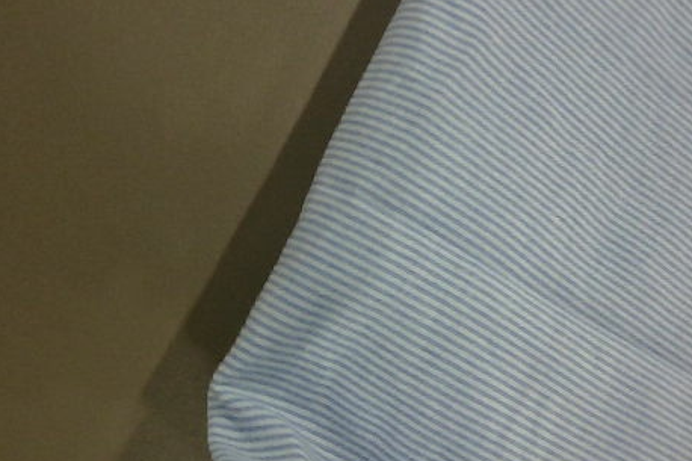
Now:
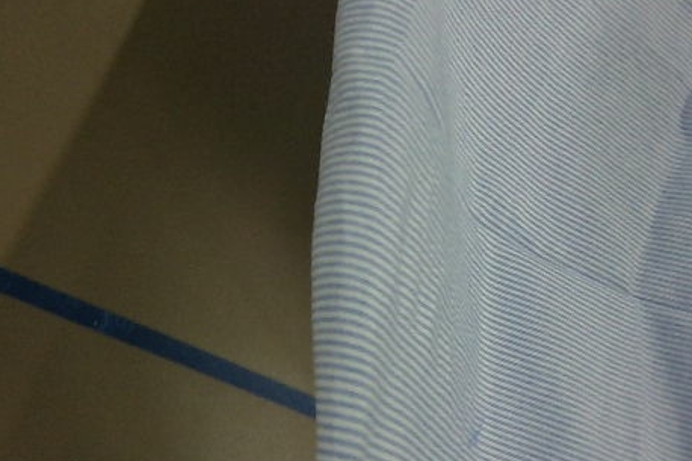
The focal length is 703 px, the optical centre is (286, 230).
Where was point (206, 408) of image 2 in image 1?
out of view
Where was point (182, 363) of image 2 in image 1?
out of view
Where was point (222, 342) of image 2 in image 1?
out of view
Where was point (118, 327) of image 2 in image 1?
out of view
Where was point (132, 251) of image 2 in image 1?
out of view
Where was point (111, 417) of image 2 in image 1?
out of view
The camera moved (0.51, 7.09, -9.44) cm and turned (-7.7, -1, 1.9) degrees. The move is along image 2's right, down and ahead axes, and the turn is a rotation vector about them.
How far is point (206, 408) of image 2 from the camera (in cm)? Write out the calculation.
Match in image 1: out of view, so can't triangulate
Estimated depth ≈ 31.2 cm
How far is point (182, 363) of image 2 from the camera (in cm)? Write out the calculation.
Match in image 1: out of view, so can't triangulate
Estimated depth ≈ 30.6 cm
